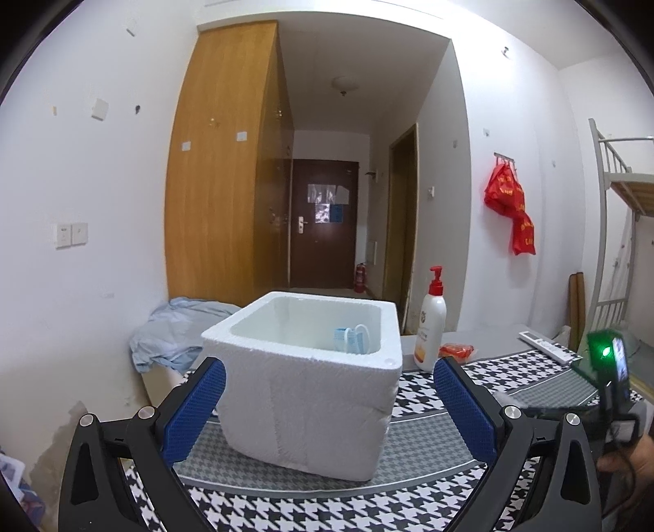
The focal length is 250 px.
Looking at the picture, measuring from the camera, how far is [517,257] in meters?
1.394

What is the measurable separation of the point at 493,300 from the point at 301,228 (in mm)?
3015

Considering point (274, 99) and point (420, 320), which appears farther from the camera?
point (274, 99)

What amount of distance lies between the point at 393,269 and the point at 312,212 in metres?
1.637

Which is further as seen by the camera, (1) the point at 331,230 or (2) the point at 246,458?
(1) the point at 331,230

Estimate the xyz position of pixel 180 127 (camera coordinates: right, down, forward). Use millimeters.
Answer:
(-925, -976, 1135)

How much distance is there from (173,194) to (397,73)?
86.12 inches

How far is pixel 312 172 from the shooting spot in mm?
3665

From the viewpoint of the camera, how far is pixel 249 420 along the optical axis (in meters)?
0.217

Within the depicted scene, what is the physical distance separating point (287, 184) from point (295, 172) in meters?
0.470

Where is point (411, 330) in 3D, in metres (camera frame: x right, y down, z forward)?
(0.760, 0.424, 2.197)

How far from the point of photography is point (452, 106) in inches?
51.16

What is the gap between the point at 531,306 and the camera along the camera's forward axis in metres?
1.500

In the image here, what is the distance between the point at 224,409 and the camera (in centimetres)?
22.2

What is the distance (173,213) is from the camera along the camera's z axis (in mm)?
1267

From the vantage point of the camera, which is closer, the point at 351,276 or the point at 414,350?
the point at 414,350

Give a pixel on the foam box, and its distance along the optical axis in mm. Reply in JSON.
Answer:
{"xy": [303, 389], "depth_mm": 189}

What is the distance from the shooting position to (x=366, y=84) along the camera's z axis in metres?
2.007
